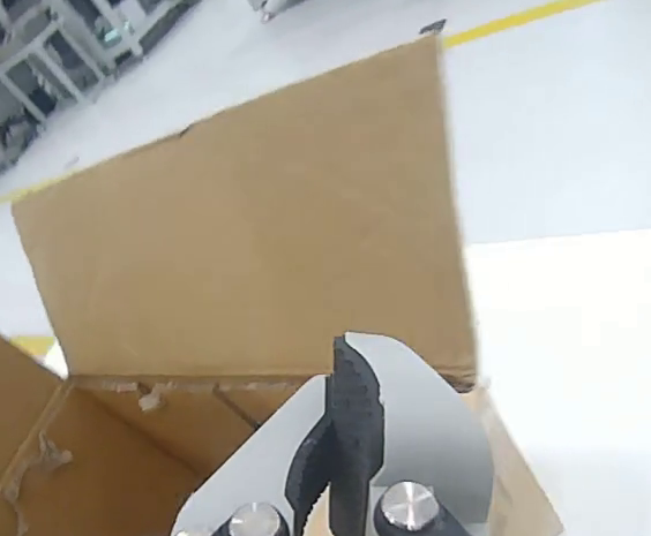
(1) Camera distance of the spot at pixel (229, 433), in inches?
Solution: 13.0 in
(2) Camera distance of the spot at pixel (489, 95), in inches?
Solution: 73.7 in
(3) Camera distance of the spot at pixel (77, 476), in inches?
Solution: 14.8 in
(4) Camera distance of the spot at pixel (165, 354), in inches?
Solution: 12.2 in
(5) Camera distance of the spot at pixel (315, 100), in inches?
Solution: 8.6 in
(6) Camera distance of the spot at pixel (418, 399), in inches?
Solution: 3.9 in
